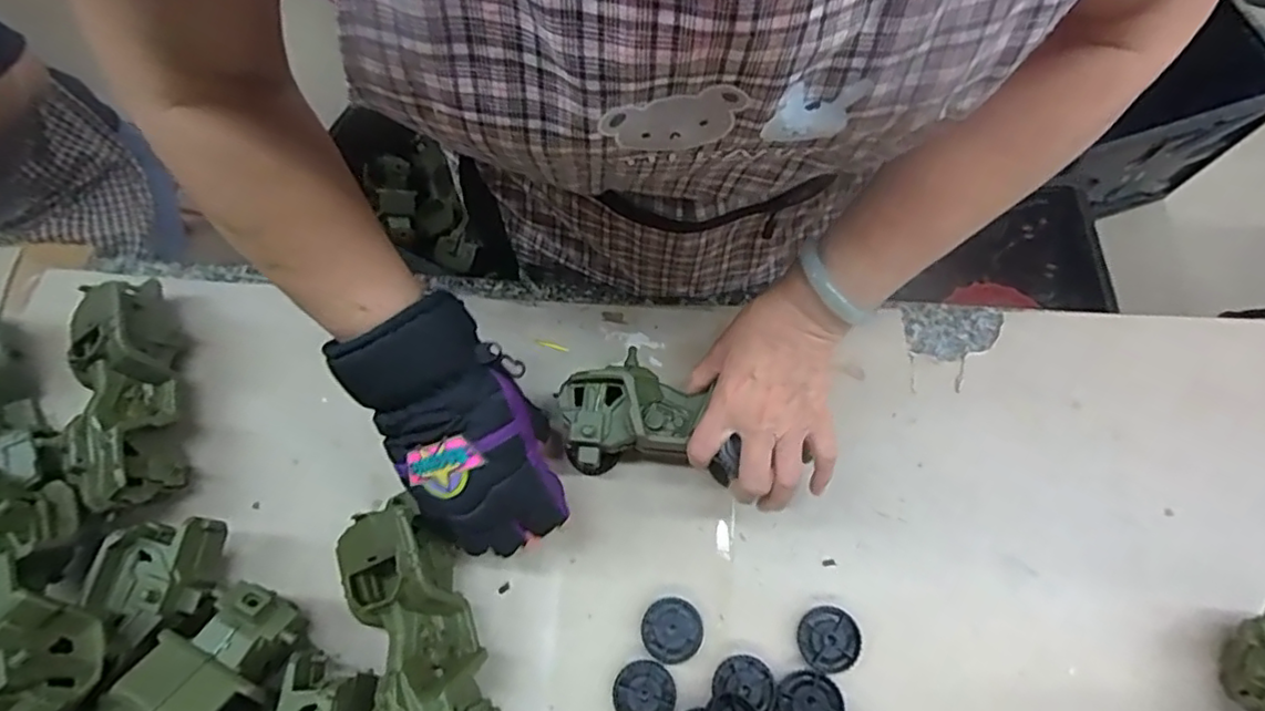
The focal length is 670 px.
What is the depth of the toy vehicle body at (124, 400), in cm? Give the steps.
Opposite edges: (122, 281), (125, 508)
Physical span ≈ 17.6 cm
Apparent span = sqrt((125 - 122)^2 + (508 - 281)^2) = 227 px
Distance = focal length * physical span / apparent span = 670 * 17.6 / 227 = 51.9 cm
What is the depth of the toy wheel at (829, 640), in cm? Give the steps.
Opposite edges: (829, 605), (829, 674)
Physical span ≈ 5.0 cm
Apparent span = 674 - 605 = 69 px
Distance = focal length * physical span / apparent span = 670 * 5.0 / 69 = 48.6 cm
